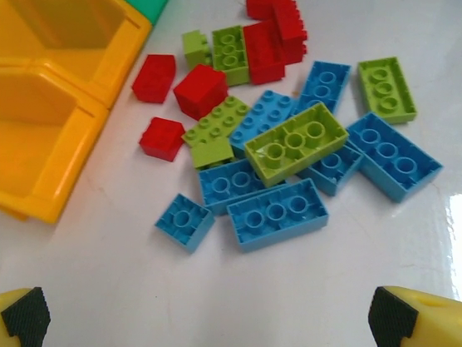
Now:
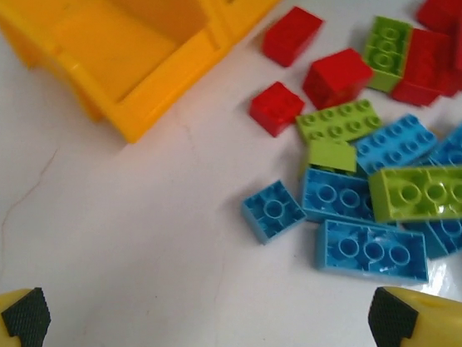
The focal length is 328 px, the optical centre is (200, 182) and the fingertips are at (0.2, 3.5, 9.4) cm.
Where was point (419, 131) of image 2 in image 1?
[277, 99]
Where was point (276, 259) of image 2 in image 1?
[208, 260]
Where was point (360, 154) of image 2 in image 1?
[236, 140]
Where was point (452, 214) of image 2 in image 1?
[316, 151]
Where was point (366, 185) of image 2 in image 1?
[248, 162]
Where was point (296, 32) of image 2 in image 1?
[156, 74]
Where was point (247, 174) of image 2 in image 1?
[160, 202]
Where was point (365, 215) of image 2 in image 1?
[260, 187]
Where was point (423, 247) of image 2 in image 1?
[314, 188]
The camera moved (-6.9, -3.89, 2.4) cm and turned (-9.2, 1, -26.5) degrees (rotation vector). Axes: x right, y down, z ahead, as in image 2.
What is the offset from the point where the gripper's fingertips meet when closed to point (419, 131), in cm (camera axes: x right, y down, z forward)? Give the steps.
In image 1: (277, 99)
Lens distortion: small
Without the rotation = (277, 99) rotated by (9.2, -1, 26.5) degrees = (317, 87)
Shift in x = 317 − 419 = -102 px
Pixels from centre = 317 − 200 = 117 px
Depth = (focal length × move right − pixels from centre × move ahead) / shift = (328 × (-6.9) − 117 × 2.4) / (-102) = (-2263.2 − 280.8) / (-102) = -2544 / (-102) = 24.9 cm
Right of the camera ≈ 16.8 cm
Down from the camera ≈ -4.0 cm
Offset = (right, down, depth) − fingertips = (16.8, -4.0, 24.9) − (0.2, 3.5, 9.4) = (16.6, -7.5, 15.5) cm
Between the fingers? no
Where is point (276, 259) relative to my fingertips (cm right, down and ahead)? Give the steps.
In image 1: (208, 260)
Lens distortion: small
Without the rotation = (208, 260) rotated by (9.2, -1, 26.5) degrees = (179, 202)
Shift in x = 179 − 276 = -97 px
Pixels from centre = 179 − 200 = -21 px
Depth = (focal length × move right − pixels from centre × move ahead) / shift = (328 × (-6.9) − (-21) × 2.4) / (-97) = (-2263.2 − (-50.4)) / (-97) = -2212.8 / (-97) = 22.8 cm
Right of the camera = (x − centre x) × depth / focal length = (276 − 200) × 22.8 / 328 = 5.3 cm
Down from the camera = (y − centre y) × depth / focal length = (259 − 182) × 22.8 / 328 = 5.4 cm
Offset = (right, down, depth) − fingertips = (5.3, 5.4, 22.8) − (0.2, 3.5, 9.4) = (5.1, 1.9, 13.4) cm
Between the fingers? no
